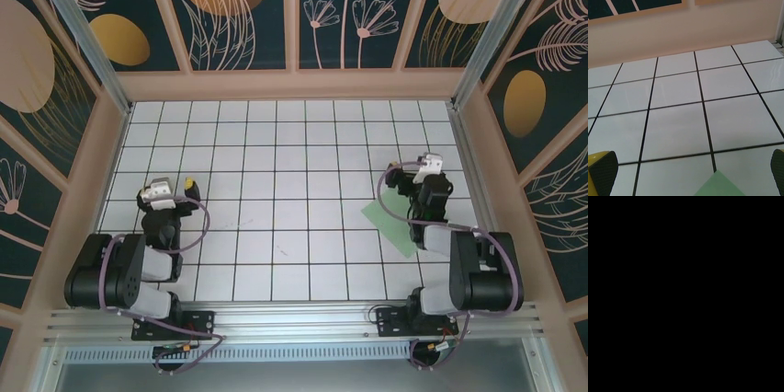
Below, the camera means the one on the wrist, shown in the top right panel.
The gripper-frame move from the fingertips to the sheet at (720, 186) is 0.032 m to the right, 0.100 m down and 0.053 m forward.
